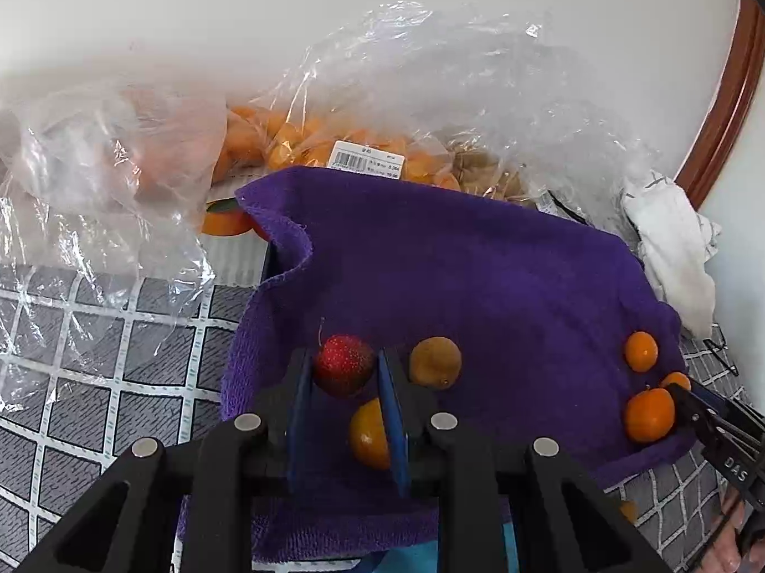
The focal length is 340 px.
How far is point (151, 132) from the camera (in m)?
0.18
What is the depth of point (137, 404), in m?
0.13
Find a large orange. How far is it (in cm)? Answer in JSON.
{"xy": [369, 444], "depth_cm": 11.9}
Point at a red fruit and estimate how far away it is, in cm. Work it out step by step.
Position in the image: (344, 362)
Edges: (326, 392), (359, 339)
Size in pixels = √((359 - 326)² + (392 - 339)²) = 62 px
Real size ≈ 2.2 cm
Distance = focal length · real size / size in pixels = 340 · 2.2 / 62 = 12.1 cm
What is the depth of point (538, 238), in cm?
25.0
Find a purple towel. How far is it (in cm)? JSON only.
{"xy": [541, 300], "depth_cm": 22.3}
